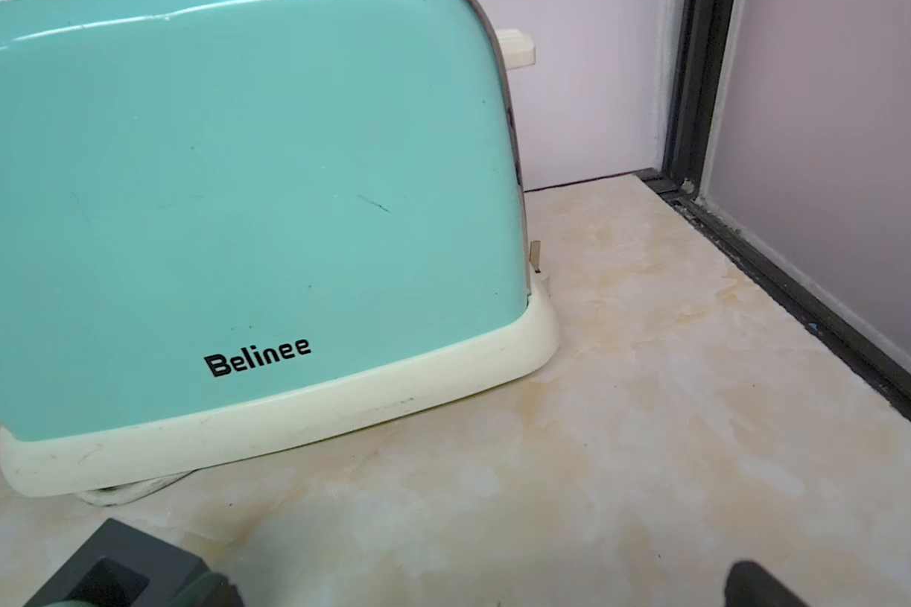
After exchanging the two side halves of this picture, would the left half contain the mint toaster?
no
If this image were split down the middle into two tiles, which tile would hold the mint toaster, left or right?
left
